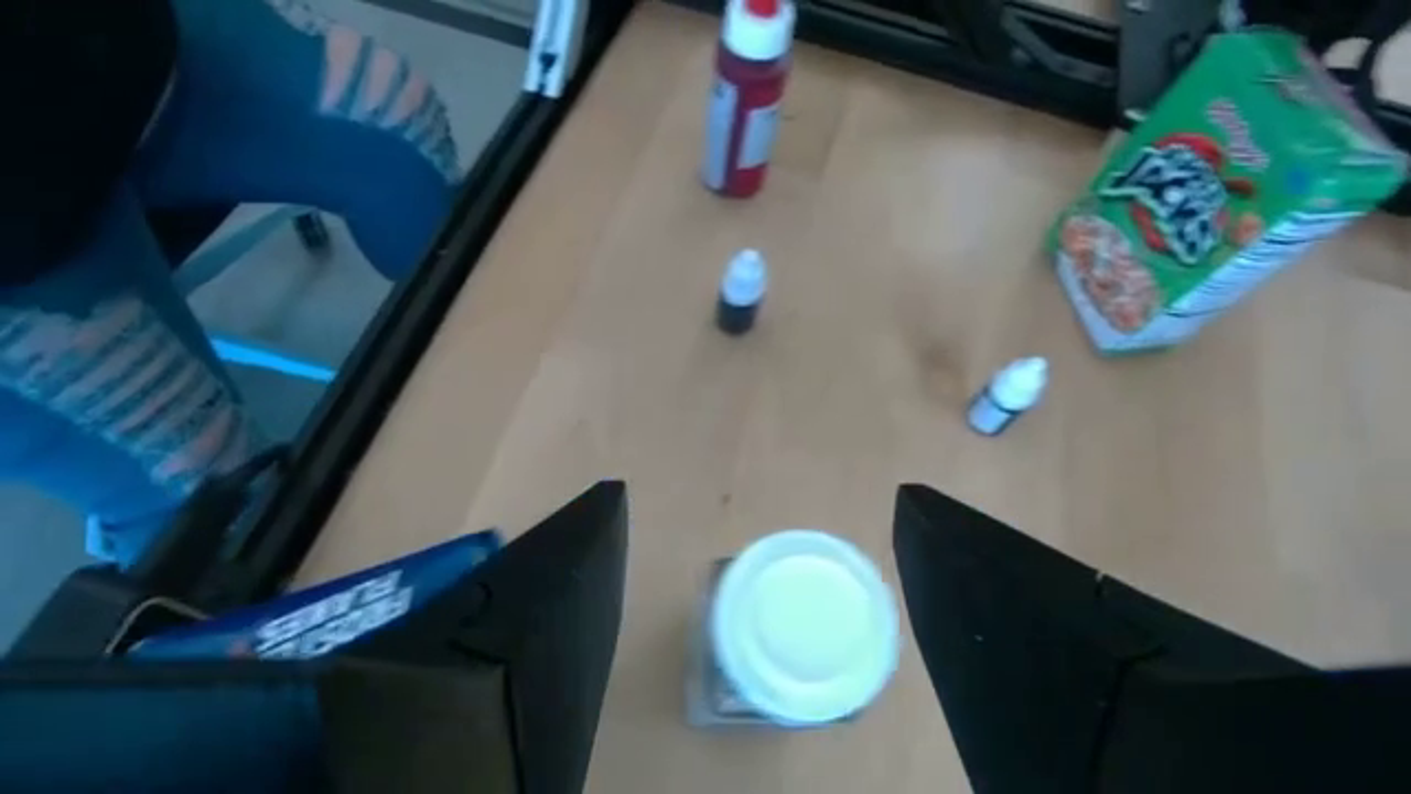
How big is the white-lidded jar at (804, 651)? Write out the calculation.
Real span ~ 4.5 cm
Endpoints: (804, 530), (804, 724)
Apparent span = 724 - 530 = 194 px
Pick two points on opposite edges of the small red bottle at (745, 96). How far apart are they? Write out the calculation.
Real span ~ 3.0 cm
Endpoints: (713, 92), (779, 101)
Apparent span = sqrt((779 - 713)**2 + (101 - 92)**2) = 67 px
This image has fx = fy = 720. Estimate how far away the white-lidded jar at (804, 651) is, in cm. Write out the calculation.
Distance from the camera = focal length * real span / apparent span = 720 * 4.5 / 194 = 16.7 cm
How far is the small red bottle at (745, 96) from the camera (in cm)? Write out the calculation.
Distance from the camera = focal length * real span / apparent span = 720 * 3.0 / 67 = 32.2 cm
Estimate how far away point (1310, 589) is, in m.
0.300
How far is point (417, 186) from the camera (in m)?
0.821
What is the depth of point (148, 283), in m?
0.651
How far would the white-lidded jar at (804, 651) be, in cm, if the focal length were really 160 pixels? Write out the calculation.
Distance from the camera = focal length * real span / apparent span = 160 * 4.5 / 194 = 3.7 cm
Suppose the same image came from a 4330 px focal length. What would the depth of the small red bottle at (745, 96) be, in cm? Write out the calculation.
Distance from the camera = focal length * real span / apparent span = 4330 * 3.0 / 67 = 193.9 cm
